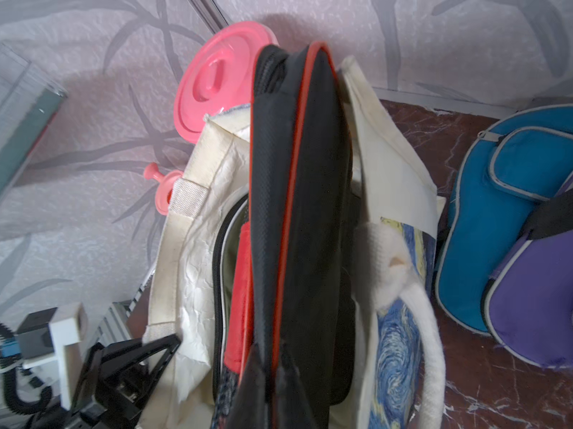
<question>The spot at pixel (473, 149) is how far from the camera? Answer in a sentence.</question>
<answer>In camera coordinates, the spot at pixel (473, 149) has a depth of 34.7 centimeters.</answer>
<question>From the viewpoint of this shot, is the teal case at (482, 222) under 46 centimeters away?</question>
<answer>Yes.</answer>
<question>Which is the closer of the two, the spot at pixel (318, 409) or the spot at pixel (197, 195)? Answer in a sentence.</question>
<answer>Comparing the spot at pixel (318, 409) with the spot at pixel (197, 195), the nearer to the camera is the spot at pixel (318, 409).</answer>
